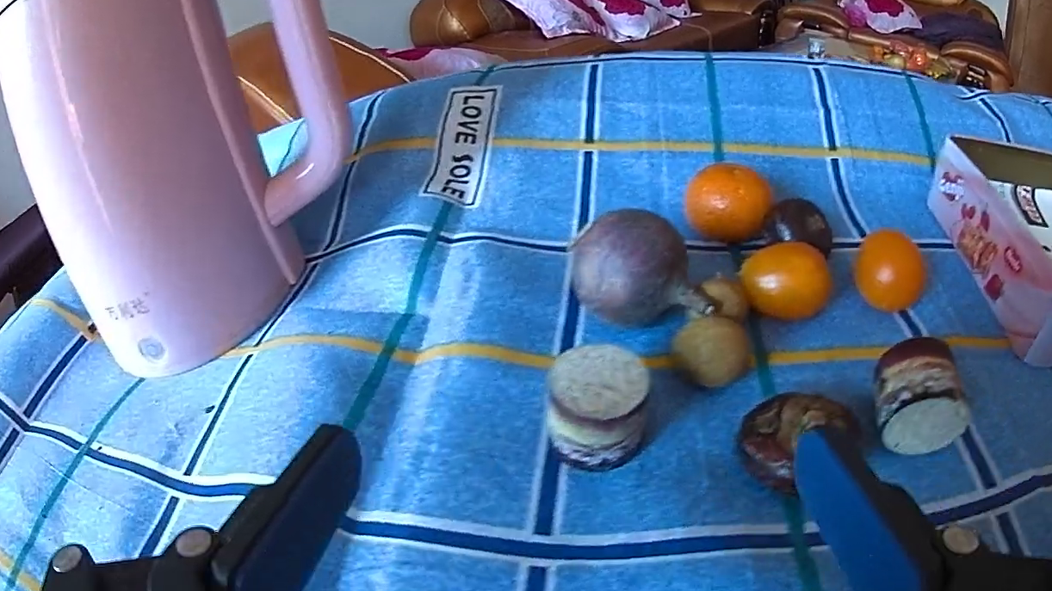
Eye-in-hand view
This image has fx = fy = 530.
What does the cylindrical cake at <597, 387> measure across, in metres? The real-world width of the cylindrical cake at <597, 387> is close to 0.030 m.
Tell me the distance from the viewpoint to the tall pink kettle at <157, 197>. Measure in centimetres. The distance between the lens and the tall pink kettle at <157, 197> is 18.1 cm.
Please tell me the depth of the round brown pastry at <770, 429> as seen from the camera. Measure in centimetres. The round brown pastry at <770, 429> has a depth from the camera of 15.2 cm.
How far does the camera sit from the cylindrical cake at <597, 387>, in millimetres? From the lens, the cylindrical cake at <597, 387> is about 161 mm away.
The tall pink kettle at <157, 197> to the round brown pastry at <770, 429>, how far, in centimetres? Measured in 3D, the distance from the tall pink kettle at <157, 197> to the round brown pastry at <770, 429> is 26.4 cm.
